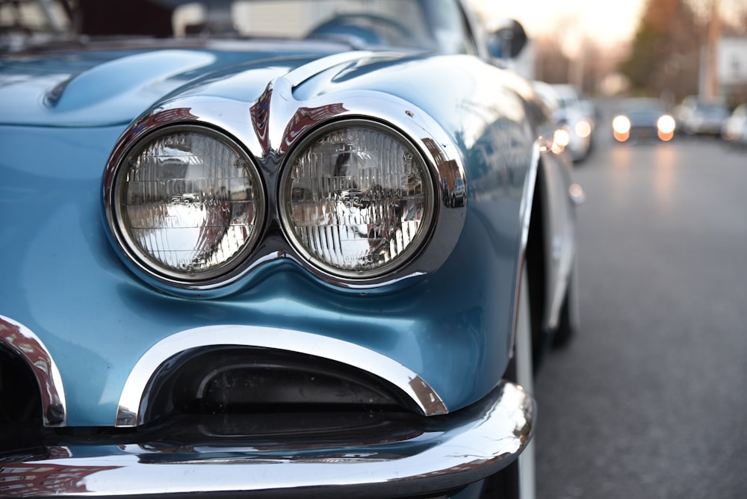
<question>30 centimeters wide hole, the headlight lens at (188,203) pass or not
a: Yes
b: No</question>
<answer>a: Yes</answer>
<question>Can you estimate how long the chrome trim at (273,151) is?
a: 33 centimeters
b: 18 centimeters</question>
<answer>a: 33 centimeters</answer>
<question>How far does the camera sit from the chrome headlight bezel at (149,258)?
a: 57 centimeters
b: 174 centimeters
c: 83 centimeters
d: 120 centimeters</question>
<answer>d: 120 centimeters</answer>
